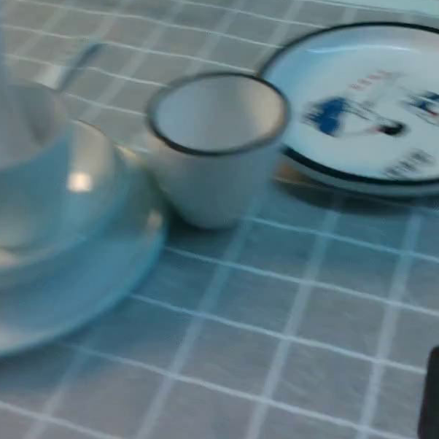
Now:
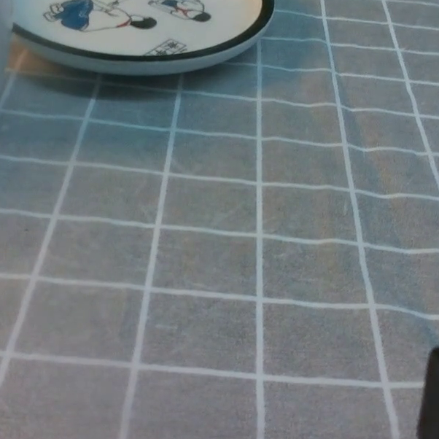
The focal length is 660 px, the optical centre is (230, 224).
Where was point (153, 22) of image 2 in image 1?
[404, 129]
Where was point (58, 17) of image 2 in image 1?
[312, 119]
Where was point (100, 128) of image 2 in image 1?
[339, 246]
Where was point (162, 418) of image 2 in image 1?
out of view
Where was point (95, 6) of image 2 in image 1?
[347, 107]
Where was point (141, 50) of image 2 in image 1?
[388, 162]
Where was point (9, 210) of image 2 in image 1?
[250, 325]
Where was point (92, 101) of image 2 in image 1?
[332, 214]
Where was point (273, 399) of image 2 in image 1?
out of view
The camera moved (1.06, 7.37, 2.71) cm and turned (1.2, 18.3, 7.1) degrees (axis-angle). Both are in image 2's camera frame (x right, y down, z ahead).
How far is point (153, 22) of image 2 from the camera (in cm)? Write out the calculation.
Same point in image 1: (404, 129)
Lens distortion: small
Without the rotation = (404, 129) rotated by (-1.2, -18.3, -7.1) degrees = (178, 138)
Shift in y = 138 − 22 = 116 px
Pixels from centre = 138 − 224 = -86 px
Depth = (focal length × move down − pixels from centre × move ahead) ÷ shift = (660 × 7.37 − (-86) × 2.71) ÷ 116 = (4864.2 − (-233.06)) ÷ 116 = 5097.26 ÷ 116 = 43.9 cm
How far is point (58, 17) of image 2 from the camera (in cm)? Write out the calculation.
Same point in image 1: (312, 119)
Lens distortion: small
Without the rotation = (312, 119) rotated by (-1.2, -18.3, -7.1) degrees = (87, 136)
Shift in y = 136 − 17 = 119 px
Pixels from centre = 136 − 224 = -88 px
Depth = (focal length × move down − pixels from centre × move ahead) ÷ shift = (660 × 7.37 − (-88) × 2.71) ÷ 119 = (4864.2 − (-238.48)) ÷ 119 = 5102.68 ÷ 119 = 42.9 cm
